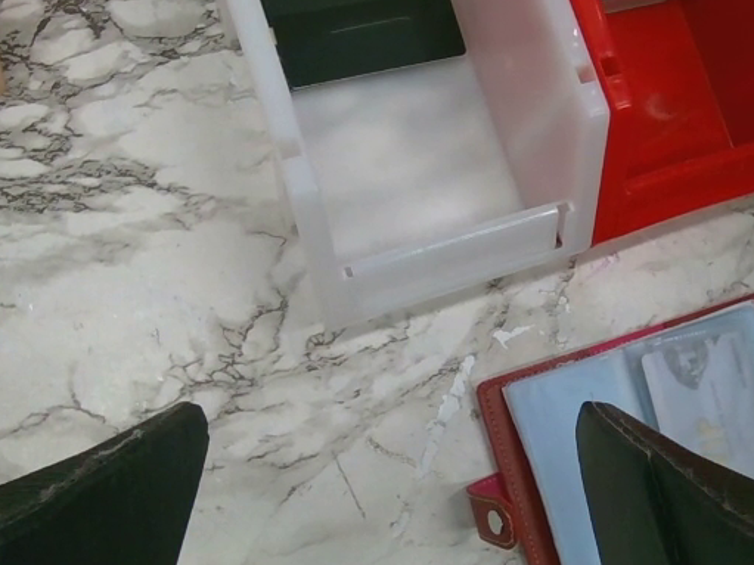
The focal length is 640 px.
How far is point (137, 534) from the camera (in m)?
0.11
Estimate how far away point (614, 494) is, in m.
0.12
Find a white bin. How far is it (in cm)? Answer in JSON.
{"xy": [438, 155], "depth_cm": 30.1}
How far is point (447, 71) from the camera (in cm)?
30.7
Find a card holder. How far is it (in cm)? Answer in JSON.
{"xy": [647, 372], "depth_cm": 30.0}
